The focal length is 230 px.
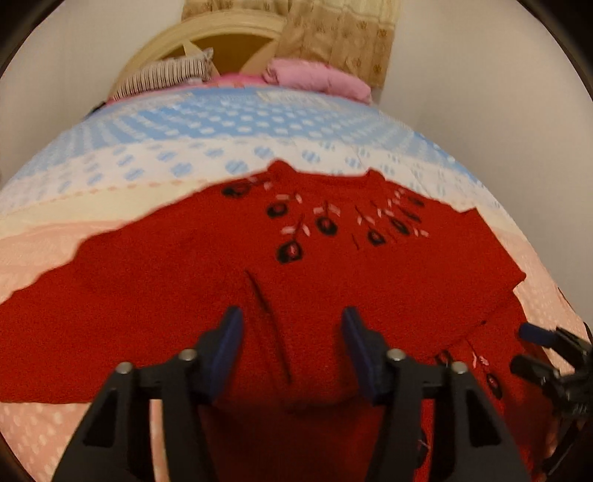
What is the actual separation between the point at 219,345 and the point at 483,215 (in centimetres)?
49.2

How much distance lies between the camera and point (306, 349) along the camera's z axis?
12.4 cm

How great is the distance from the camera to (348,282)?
16.5 cm

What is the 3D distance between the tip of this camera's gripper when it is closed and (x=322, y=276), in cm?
4.7

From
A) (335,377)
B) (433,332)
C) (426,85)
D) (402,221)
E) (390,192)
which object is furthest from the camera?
(426,85)

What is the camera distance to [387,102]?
1.422 m

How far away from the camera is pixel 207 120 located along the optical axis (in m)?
0.415

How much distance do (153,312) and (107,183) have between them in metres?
0.228

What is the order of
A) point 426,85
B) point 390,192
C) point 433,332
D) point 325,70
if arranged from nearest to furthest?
point 433,332 → point 390,192 → point 325,70 → point 426,85

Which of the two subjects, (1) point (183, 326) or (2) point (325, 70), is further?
(2) point (325, 70)

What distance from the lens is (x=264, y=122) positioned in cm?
43.4

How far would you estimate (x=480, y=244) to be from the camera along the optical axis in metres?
0.233

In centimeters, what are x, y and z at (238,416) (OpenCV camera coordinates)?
(-2.7, 8.4, 9.4)

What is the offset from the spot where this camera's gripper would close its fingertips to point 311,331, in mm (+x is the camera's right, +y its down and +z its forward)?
(14, 12, 2)

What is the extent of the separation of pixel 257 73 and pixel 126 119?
1079mm

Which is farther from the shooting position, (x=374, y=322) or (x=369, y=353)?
(x=374, y=322)

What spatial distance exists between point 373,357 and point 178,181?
0.265m

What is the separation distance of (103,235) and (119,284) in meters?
0.065

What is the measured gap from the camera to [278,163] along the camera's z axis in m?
0.262

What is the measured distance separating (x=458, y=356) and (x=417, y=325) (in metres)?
0.047

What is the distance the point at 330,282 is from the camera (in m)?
0.163

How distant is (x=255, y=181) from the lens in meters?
0.242

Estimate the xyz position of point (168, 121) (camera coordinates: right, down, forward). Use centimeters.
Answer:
(-28.1, -30.8, 41.0)

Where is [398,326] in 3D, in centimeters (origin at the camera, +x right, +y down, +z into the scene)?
(7.6, 5.1, 14.2)

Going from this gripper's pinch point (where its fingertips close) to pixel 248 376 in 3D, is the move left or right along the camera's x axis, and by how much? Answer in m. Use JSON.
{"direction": "left", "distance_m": 0.022}

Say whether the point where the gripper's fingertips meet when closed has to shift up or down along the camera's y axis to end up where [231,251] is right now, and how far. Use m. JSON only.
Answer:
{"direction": "up", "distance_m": 0.037}

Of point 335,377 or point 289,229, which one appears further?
point 289,229
